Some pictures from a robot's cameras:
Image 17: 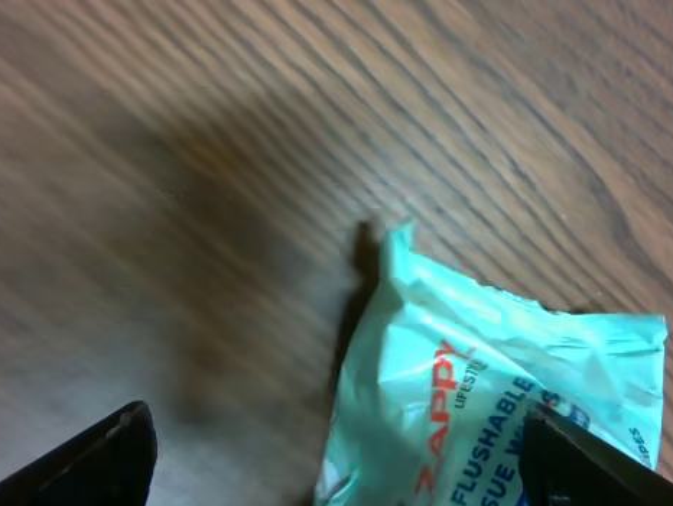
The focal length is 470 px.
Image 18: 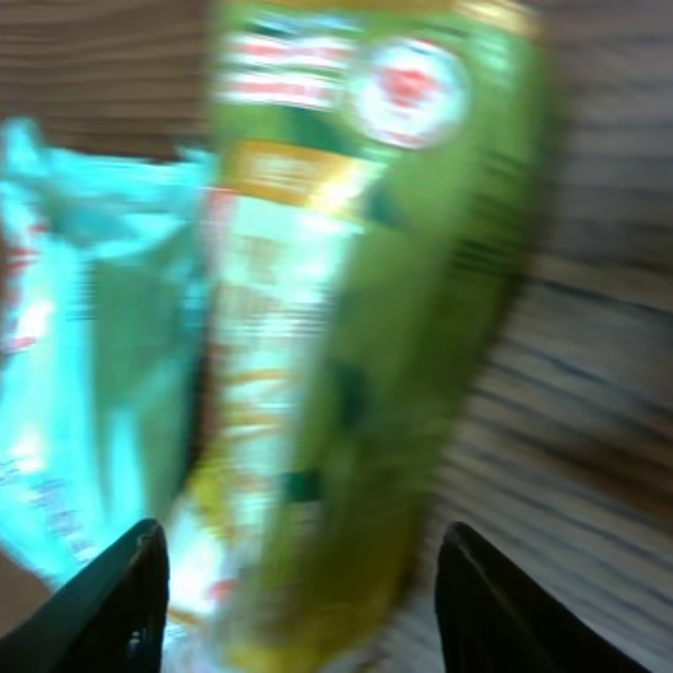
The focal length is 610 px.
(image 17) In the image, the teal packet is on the right.
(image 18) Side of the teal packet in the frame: left.
